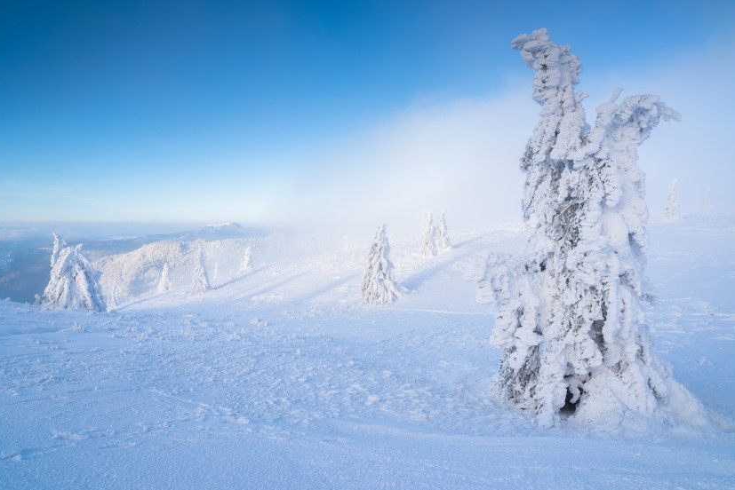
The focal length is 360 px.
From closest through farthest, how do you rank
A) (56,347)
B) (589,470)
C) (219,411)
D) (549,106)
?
(589,470) < (219,411) < (549,106) < (56,347)

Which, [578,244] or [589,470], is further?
[578,244]

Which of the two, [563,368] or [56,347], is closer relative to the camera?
[563,368]

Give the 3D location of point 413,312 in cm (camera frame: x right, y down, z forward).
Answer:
(331, 476, 2511)

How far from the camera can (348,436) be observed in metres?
5.60

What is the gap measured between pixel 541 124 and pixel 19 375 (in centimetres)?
1198

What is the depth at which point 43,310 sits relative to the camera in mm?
17746

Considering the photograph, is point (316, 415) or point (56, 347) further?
point (56, 347)

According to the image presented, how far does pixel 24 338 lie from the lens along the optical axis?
11.0 m

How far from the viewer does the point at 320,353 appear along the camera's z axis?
525 inches

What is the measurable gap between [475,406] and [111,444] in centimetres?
697

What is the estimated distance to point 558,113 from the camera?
25.9ft

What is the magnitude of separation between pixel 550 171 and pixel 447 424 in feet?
19.6

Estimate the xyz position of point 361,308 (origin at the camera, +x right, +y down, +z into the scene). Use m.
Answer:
(-0.39, 4.99, 28.43)

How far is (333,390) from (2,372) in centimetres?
653

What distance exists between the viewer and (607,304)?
7.07m

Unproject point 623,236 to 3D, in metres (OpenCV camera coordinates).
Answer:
(5.16, -0.17, 6.93)

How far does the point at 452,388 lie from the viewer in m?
10.00

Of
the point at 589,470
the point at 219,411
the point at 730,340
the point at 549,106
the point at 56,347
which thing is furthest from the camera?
the point at 730,340

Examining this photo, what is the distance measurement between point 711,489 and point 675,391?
4798mm

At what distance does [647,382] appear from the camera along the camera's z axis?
22.6 ft

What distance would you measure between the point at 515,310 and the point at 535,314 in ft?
1.42

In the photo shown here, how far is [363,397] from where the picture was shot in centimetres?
868
